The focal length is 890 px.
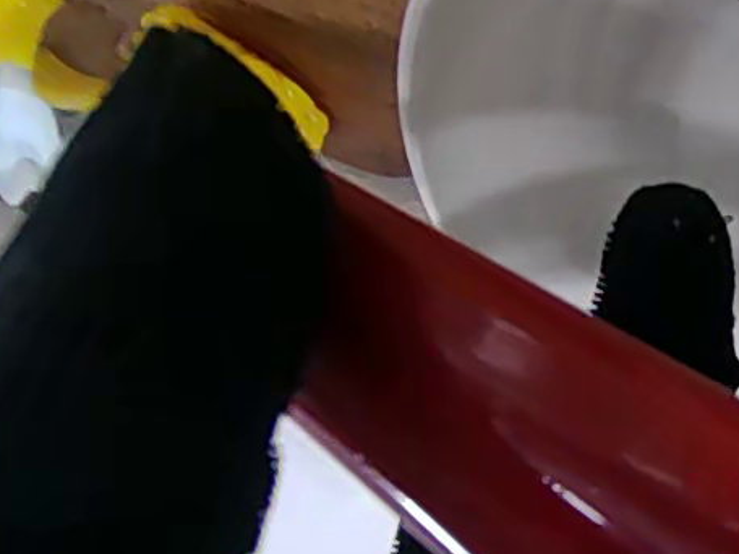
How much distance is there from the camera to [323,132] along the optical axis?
0.751 feet

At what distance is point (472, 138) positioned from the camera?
163 mm

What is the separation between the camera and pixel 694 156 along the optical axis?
0.164 meters

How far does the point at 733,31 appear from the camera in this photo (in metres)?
0.136

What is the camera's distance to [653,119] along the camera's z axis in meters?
0.160

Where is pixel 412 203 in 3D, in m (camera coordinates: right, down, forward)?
(0.014, -0.021, 0.261)

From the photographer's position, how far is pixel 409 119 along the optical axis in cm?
15.7

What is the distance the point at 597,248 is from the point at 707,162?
35 millimetres

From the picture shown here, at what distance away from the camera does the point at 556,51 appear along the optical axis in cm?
14.5

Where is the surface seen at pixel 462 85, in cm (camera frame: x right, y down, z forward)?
(1.6, -3.2, 15.0)

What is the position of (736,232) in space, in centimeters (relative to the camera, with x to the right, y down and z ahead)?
(7.7, -1.0, 17.6)

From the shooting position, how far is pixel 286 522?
0.494 m

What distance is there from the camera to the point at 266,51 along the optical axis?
0.225m
